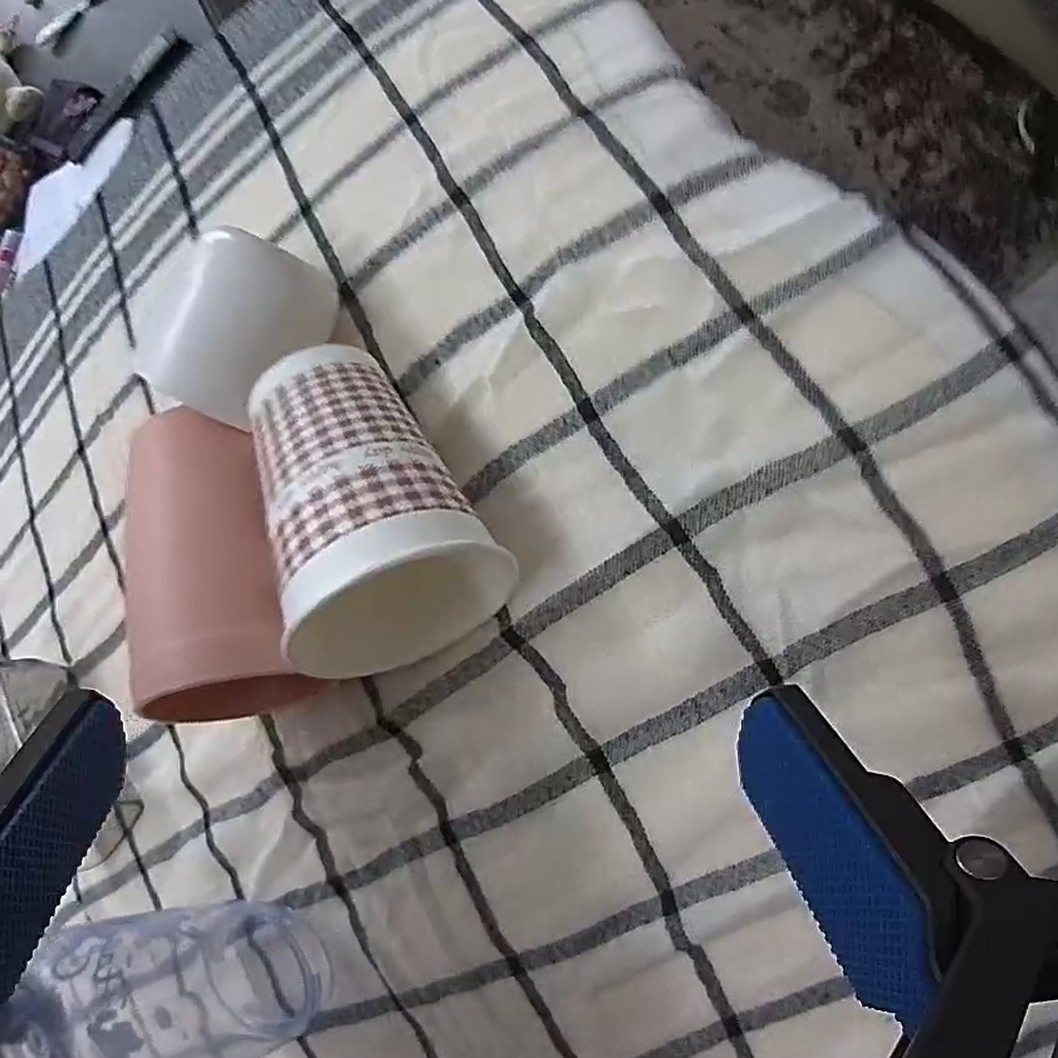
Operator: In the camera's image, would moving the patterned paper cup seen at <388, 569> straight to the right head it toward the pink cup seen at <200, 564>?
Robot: No
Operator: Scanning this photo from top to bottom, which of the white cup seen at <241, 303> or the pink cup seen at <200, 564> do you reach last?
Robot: The pink cup
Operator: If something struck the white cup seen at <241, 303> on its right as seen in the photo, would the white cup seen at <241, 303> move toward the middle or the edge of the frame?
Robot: The edge
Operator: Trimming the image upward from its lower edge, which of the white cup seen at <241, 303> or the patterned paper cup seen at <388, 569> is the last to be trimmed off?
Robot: The white cup
